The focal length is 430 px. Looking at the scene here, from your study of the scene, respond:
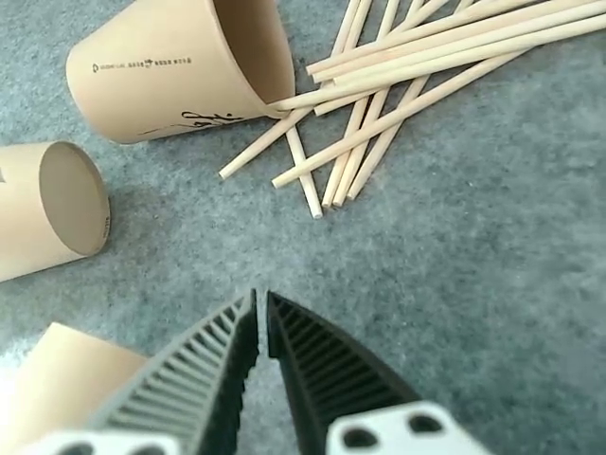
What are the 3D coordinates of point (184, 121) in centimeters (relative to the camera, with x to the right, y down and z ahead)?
(-4.3, -3.9, 16.8)

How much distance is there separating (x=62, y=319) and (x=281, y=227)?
0.095 meters

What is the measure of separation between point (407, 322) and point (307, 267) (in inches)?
1.53

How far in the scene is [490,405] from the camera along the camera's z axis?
12.8 cm

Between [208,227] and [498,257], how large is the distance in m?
0.105

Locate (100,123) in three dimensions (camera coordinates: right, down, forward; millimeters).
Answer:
(-76, -39, 170)

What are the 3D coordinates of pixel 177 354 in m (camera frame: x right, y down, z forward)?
(-0.027, 0.030, 0.098)

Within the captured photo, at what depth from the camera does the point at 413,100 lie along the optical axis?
0.166 meters

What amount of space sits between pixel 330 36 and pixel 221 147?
0.225 feet

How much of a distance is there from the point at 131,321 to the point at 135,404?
0.086m

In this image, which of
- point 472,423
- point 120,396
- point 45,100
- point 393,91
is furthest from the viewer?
point 45,100

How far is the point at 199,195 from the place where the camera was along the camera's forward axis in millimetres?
176

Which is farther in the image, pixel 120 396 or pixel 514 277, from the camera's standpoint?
pixel 514 277

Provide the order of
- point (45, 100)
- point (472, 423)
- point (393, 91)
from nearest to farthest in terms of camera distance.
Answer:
point (472, 423)
point (393, 91)
point (45, 100)

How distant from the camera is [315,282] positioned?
0.499 feet

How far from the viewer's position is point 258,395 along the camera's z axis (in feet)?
0.471

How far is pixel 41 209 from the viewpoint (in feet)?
0.458

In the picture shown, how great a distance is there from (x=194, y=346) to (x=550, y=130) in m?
0.137

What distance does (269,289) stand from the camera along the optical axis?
0.508ft

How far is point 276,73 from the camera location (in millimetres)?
183

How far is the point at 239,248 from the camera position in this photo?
16.4cm

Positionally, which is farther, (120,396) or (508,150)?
(508,150)
